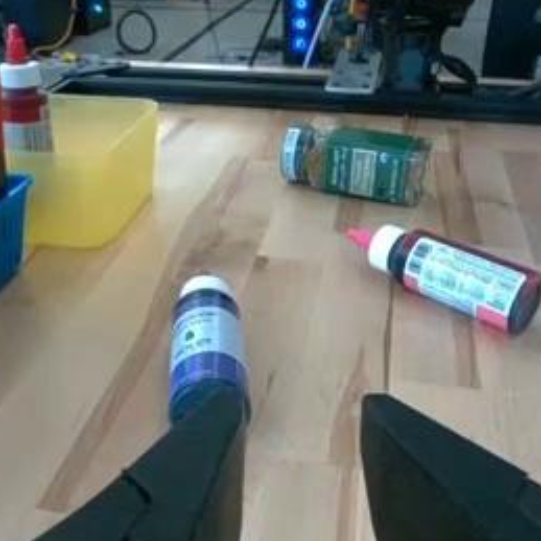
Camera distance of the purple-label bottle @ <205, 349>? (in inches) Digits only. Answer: 11.8
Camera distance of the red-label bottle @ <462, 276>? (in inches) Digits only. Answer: 15.3
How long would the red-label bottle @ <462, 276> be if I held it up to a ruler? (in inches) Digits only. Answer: 4.8
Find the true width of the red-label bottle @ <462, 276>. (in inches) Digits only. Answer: 1.4
